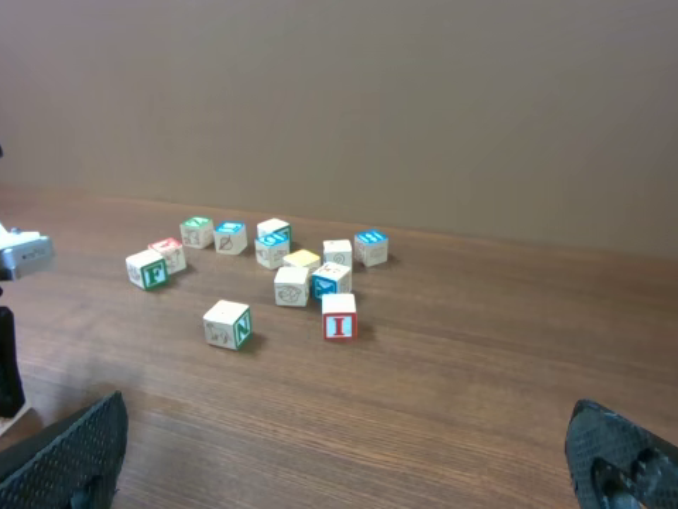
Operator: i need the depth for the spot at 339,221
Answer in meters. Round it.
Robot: 0.67 meters.
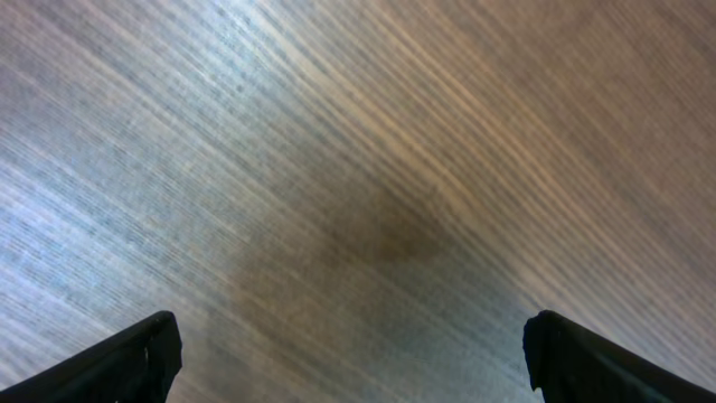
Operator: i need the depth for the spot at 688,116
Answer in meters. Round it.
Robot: 0.13 meters.
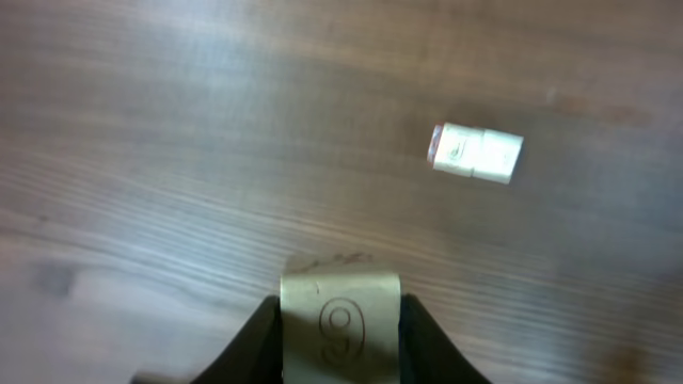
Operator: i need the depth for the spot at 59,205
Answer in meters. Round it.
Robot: 0.32 meters.
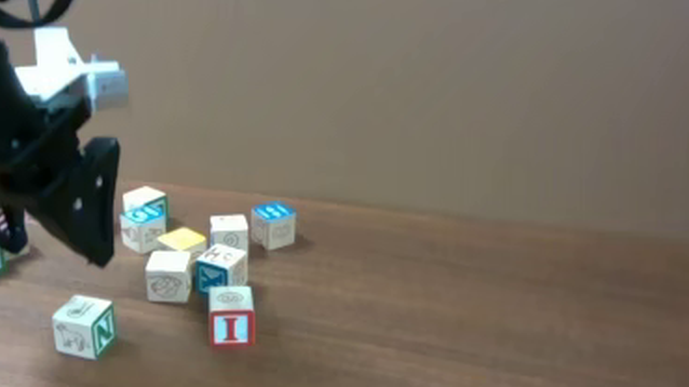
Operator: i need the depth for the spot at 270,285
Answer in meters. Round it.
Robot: 0.48 meters.
